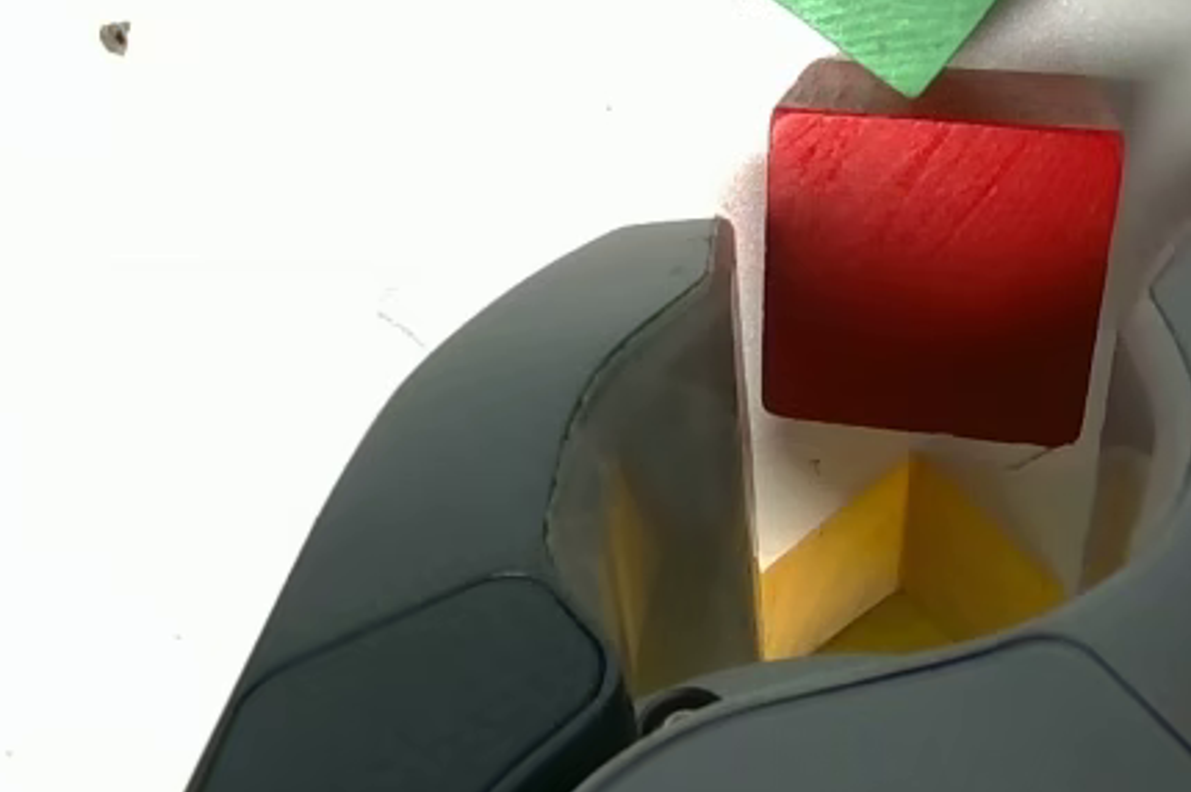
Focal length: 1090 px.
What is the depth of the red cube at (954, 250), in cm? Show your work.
Physical size ≈ 3.8 cm
Opposite edges: (768, 230), (1106, 268)
Size in the image = √((1106 − 768)² + (268 − 230)²) = 340 px
Depth = focal length × physical size ÷ size in the image = 1090 × 3.8 ÷ 340 = 12.2 cm
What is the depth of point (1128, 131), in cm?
15.5
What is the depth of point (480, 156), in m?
0.18
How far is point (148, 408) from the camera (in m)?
0.21
